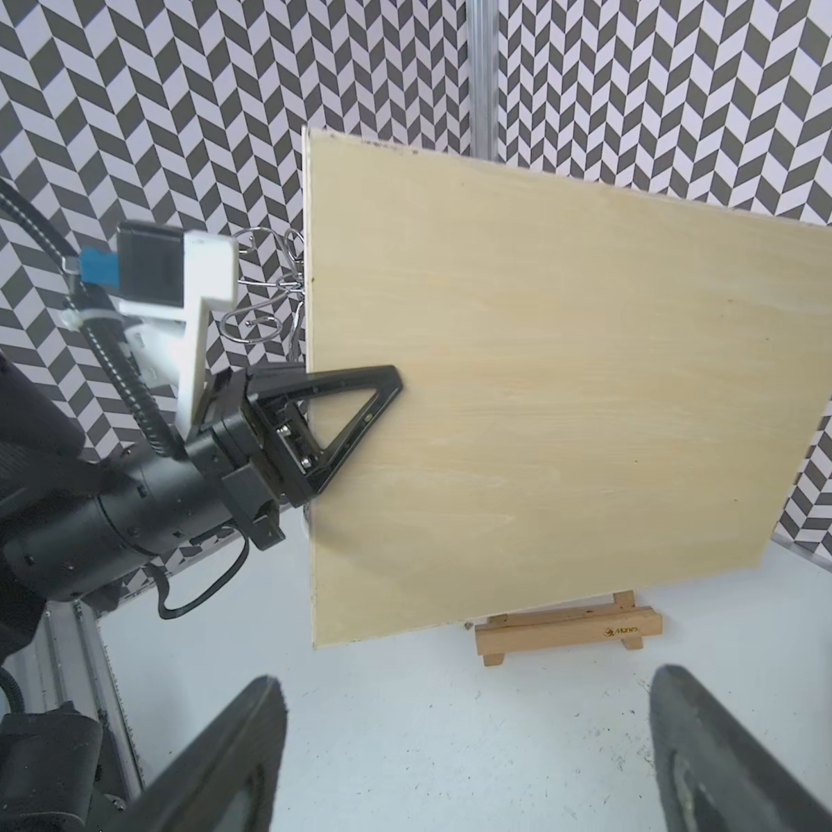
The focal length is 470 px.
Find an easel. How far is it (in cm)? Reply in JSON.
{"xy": [625, 622], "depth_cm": 48.6}
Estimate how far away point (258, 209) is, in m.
0.603
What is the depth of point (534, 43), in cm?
61.4
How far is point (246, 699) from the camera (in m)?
0.082
